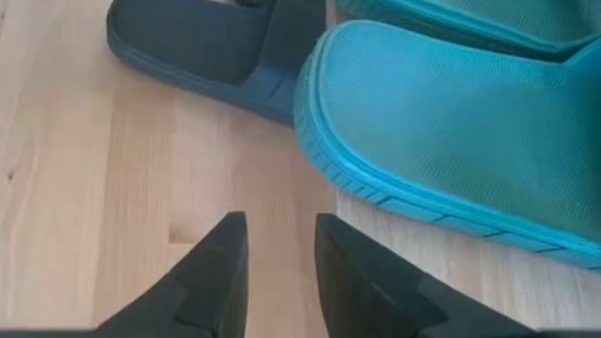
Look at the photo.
Operator: how far is it the black slide at [203, 41] to the green slides at [503, 91]
Answer in cm. Leave out the unit.
Robot: 24.3
Operator: How far is it from the spot at [117, 237] over to the spot at [515, 200]? Answer in cm. Leave out the unit.
Robot: 24.3
Operator: Find the depth of the green slides at [503, 91]. Answer in cm. Leave out the unit.
Robot: 21.0
Operator: Of the spot at [515, 200] and the black slide at [203, 41], which is a longer way from the camera?
Robot: black slide at [203, 41]
Operator: Judging from the image, how far is the spot at [303, 175] from the spot at [164, 111]? Answer in cm. Leave out the unit.
Robot: 12.3
Operator: What's the z-distance of the spot at [482, 202] from the camera? Answer in cm. Leave out the unit.
Robot: 18.3
Operator: how much behind the spot at [117, 237] is the spot at [144, 97]
Answer in cm. Leave out the unit.
Robot: 5.2
Operator: Depth estimate for the spot at [164, 111], please. Answer in cm. Leave out the unit.
Robot: 35.9
